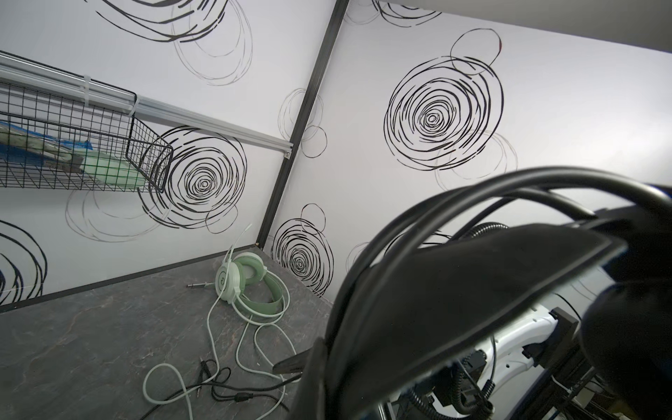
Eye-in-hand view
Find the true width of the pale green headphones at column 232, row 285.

approx. 0.150 metres

